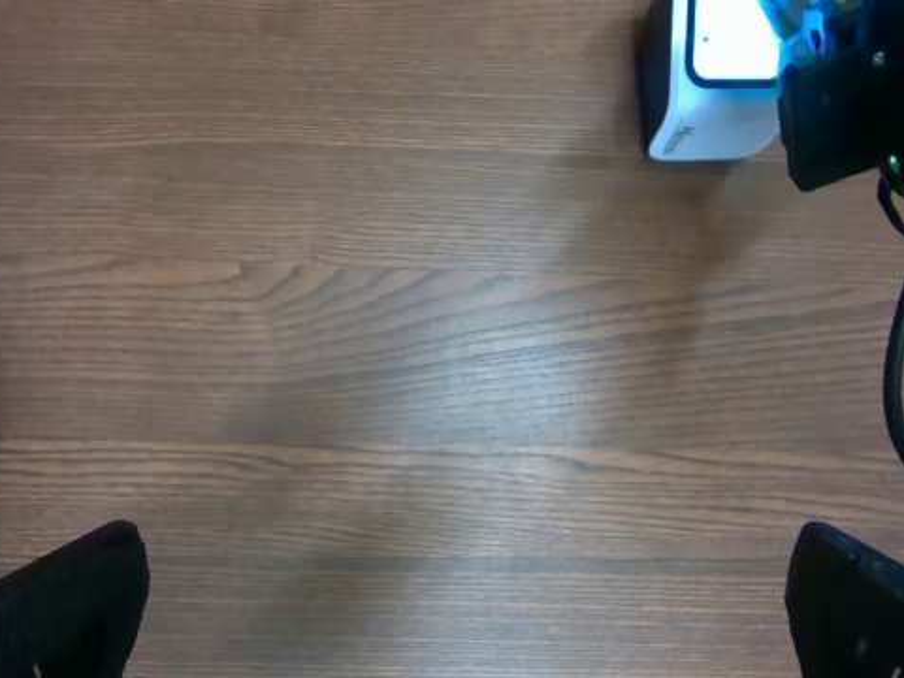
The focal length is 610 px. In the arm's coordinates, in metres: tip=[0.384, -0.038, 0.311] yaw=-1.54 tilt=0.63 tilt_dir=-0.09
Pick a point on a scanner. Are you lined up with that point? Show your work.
Scanner: at (703, 85)
Where the gripper would land if lowered straight down: (412, 470)
Offset right in the image ≈ 0.179 m
Offset up in the image ≈ 0.246 m
Image right, in the arm's axes = (cos(yaw), sin(yaw)) = (cos(-1.54), sin(-1.54)) = (0.031, -1.000)
Image up, in the arm's axes = (-sin(yaw), cos(yaw)) = (1.000, 0.031)
Move = offset right × image right + offset up × image up = 0.179 × (0.031, -1.000) + 0.246 × (1.000, 0.031) = (0.252, -0.171) m
New position = tip + move = (0.384, -0.038) + (0.252, -0.171) = (0.636, -0.209) m
Distance to move = √(0.252² + (-0.171)²) = 0.305 m
Lined up (within 0.02 m)? 0.305 ≥ 0.02, so no
